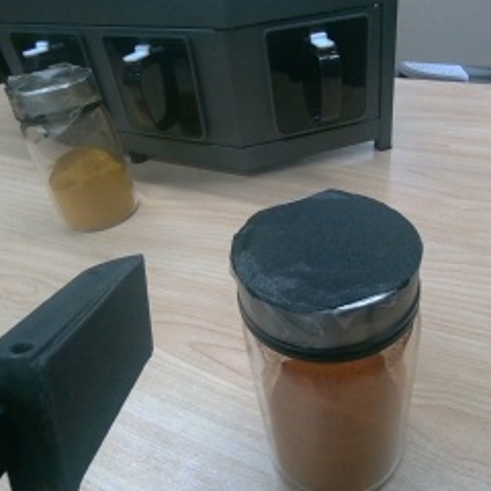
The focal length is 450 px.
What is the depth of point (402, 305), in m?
0.111
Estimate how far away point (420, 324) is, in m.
0.232
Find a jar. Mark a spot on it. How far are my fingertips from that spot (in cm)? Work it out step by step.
Where the fingertips would meet: pixel (333, 272), depth ≈ 11.2 cm
Jar: pixel (326, 250), depth ≈ 12.0 cm
Forward = object depth − fingertip depth = 12.0 − 11.2 = 0.8 cm
Right of the fingertips ≈ -0.1 cm
Down from the fingertips ≈ -0.5 cm
Straight-line distance = √(forward² + right² + down²) = √(0.8² + (-0.1)² + (-0.5)²) = 0.9 cm
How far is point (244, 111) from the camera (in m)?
0.337
